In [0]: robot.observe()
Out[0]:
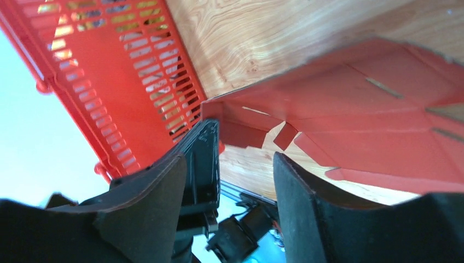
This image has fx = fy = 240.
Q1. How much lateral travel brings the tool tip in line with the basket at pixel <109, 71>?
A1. Left by 0.189 metres.

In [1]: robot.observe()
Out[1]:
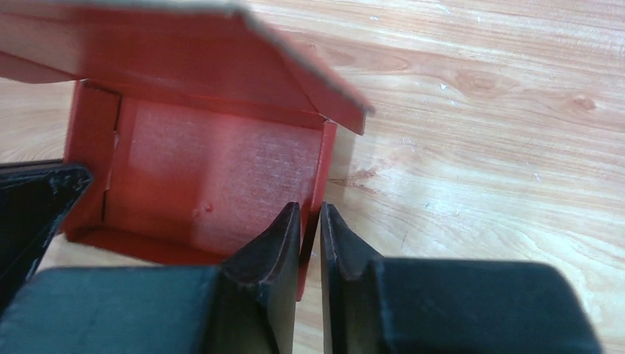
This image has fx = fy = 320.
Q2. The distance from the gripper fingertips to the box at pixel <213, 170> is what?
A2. 0.054 metres.

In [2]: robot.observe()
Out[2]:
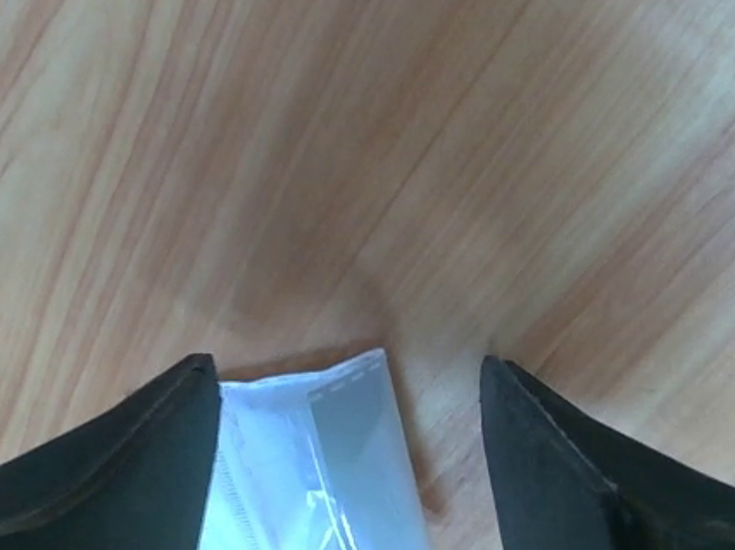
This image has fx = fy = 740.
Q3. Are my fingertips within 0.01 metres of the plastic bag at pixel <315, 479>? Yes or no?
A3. No.

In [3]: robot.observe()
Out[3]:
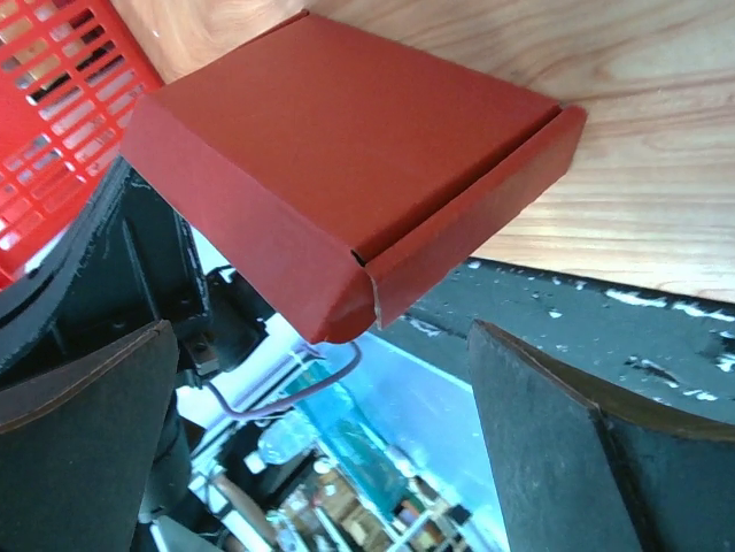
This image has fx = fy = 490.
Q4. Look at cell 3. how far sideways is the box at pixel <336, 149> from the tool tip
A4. Right by 0.010 metres.

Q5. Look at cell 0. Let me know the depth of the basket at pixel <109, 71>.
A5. 0.379 metres.

